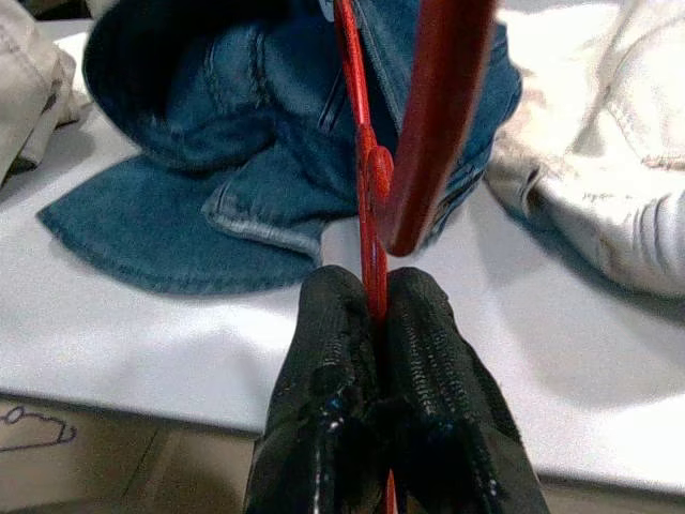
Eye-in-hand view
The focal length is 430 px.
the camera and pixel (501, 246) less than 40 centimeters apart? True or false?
True.
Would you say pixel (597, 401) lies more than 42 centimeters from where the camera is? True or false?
False.
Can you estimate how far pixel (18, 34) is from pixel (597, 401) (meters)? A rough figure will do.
0.49
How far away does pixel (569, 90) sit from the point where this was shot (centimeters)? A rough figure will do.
36
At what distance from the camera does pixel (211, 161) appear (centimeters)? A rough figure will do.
30
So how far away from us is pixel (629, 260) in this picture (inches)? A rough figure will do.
8
